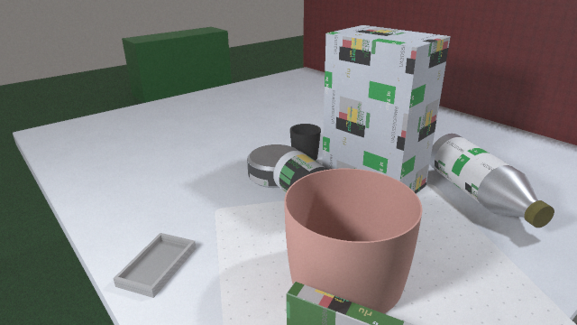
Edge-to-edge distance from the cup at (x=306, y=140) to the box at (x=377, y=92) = 4 cm
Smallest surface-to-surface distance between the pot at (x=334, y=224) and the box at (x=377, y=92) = 9 cm
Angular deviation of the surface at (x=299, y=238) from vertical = 1 degree
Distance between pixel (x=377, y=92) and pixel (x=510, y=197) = 21 cm
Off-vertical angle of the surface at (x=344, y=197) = 2 degrees
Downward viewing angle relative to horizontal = 27 degrees
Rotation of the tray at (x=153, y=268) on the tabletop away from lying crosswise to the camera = 70 degrees
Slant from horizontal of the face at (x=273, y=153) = 0 degrees
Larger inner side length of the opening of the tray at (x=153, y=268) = 8 cm
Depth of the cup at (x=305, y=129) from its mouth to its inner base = 4 cm
